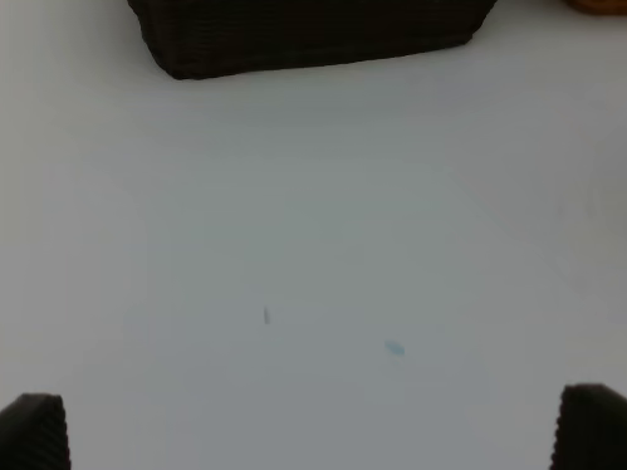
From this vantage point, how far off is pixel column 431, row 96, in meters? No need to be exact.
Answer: around 0.54 meters
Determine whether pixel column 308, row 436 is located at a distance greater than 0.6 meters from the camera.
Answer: no
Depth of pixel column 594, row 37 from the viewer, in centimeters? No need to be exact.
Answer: around 59 centimeters
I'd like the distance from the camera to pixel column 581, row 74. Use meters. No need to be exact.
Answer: around 0.56 meters
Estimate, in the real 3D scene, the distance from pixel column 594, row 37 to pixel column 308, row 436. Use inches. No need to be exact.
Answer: around 15 inches
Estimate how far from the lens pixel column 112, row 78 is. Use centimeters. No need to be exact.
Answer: around 52 centimeters
